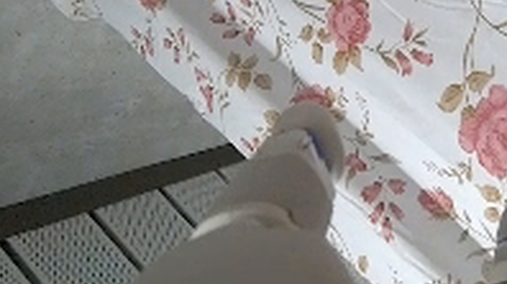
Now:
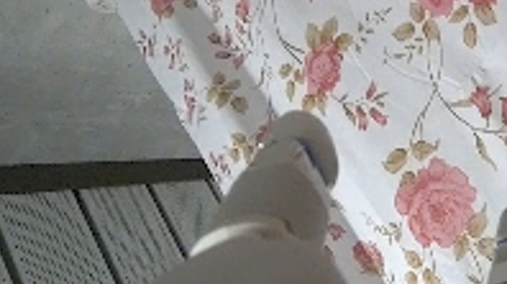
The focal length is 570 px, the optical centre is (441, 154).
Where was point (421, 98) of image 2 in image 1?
[465, 27]
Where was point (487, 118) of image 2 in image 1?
out of view
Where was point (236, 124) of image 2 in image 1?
[266, 101]
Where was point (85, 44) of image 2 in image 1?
[65, 61]
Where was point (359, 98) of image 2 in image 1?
[397, 43]
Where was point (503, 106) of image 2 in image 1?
out of view
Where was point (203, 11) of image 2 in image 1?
out of view
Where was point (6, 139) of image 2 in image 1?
[8, 177]
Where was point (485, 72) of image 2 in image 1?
out of view
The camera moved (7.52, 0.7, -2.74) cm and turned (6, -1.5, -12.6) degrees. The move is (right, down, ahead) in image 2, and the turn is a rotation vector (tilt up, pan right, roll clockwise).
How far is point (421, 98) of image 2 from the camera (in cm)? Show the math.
Match in image 1: (465, 27)
Lens distortion: small, but non-square pixels can throw off triangulation
Depth: about 58.2 cm
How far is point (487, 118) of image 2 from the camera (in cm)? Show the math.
Match in image 1: out of view, so can't triangulate
Depth: about 54.4 cm
